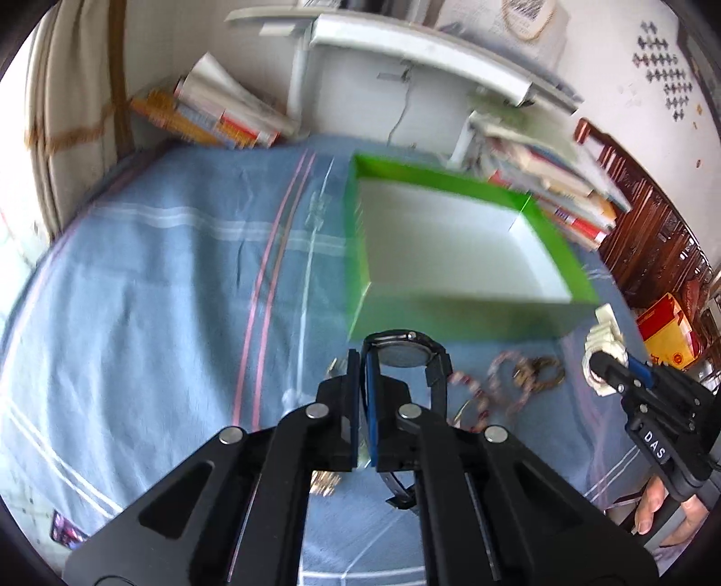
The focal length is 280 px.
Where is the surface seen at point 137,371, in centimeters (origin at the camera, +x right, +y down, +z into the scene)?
(-18.6, 7.1, 16.7)

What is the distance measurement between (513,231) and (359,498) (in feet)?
1.358

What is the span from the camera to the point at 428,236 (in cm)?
34.0

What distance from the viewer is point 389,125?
531 mm

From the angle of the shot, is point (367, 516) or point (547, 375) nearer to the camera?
point (367, 516)

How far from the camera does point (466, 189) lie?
0.341 m

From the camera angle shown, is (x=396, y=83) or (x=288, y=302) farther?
(x=396, y=83)

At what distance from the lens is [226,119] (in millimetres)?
359

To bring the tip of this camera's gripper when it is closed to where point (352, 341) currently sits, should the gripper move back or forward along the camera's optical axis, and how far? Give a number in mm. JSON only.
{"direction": "forward", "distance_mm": 96}

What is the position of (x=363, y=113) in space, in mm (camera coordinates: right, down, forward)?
(8, -366, 509)

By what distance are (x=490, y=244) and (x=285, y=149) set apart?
35.5 cm

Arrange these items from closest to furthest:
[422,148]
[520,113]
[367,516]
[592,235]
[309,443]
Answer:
[309,443] → [367,516] → [520,113] → [592,235] → [422,148]

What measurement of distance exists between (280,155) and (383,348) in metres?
0.386

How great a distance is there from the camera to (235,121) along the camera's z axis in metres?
0.365

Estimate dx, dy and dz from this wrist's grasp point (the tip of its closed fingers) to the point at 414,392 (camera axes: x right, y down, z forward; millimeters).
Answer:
(44, 52, 80)

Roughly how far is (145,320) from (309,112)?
0.509 meters

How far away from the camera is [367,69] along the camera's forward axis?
0.427 m

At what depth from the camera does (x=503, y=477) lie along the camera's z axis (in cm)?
4.5

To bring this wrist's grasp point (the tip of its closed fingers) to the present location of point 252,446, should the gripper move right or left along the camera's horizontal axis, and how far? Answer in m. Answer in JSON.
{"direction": "left", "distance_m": 0.030}

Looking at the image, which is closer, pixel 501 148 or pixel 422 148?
pixel 501 148

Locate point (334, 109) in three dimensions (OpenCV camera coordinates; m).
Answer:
(-0.055, -0.373, 0.498)

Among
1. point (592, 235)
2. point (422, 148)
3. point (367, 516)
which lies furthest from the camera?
point (422, 148)

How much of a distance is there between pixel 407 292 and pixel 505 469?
0.444ft

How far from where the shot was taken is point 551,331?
0.256m

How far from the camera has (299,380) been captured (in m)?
0.201

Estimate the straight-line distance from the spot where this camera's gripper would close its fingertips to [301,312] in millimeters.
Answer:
121

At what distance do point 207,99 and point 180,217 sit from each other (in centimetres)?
20.8
